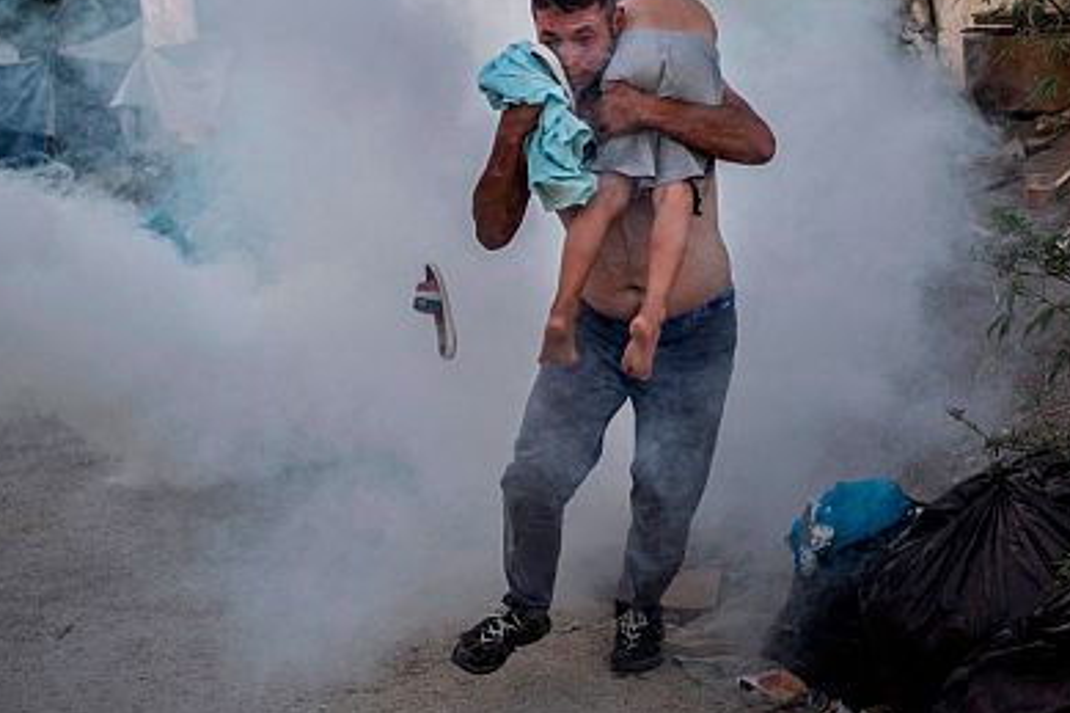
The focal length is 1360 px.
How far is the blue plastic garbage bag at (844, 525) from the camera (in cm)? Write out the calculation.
Edge pixels: (789, 549), (907, 493)
True span ≈ 32.4 cm
Apparent span = √((907 - 789)² + (549 - 493)²) = 131 px
Depth = focal length × true span / apparent span = 1360 × 32.4 / 131 = 336.4 cm
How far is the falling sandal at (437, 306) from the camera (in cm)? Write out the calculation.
Edge pixels: (425, 264), (443, 359)
True span ≈ 28.7 cm
Apparent span = √((443 - 425)² + (359 - 264)²) = 97 px
Depth = focal length × true span / apparent span = 1360 × 28.7 / 97 = 402.4 cm
